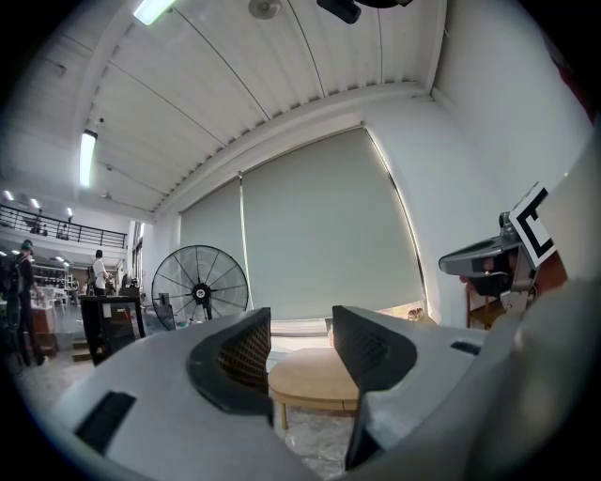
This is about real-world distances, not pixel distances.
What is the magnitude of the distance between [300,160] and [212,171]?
1333 mm

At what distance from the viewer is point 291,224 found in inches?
57.99

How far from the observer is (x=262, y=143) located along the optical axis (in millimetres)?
1556

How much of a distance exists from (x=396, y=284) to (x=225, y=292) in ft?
4.755

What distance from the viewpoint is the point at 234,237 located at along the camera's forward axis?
1.736 m

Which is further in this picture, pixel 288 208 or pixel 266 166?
pixel 266 166

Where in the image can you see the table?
[315,377]

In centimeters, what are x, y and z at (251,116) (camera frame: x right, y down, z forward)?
(-60.0, -146.4, 134.0)

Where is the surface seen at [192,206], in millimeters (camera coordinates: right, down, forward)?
(-2055, -606, 2248)

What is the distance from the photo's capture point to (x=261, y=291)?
148.8cm

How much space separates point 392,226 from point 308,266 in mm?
858

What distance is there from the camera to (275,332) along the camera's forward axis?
1469 millimetres

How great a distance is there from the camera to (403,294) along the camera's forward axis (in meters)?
1.023

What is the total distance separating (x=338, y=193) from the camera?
1.346 metres

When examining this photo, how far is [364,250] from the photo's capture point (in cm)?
119.4

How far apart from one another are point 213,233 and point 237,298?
1.276 m

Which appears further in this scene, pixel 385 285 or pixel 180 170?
pixel 180 170

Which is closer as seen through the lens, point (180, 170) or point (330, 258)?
point (330, 258)
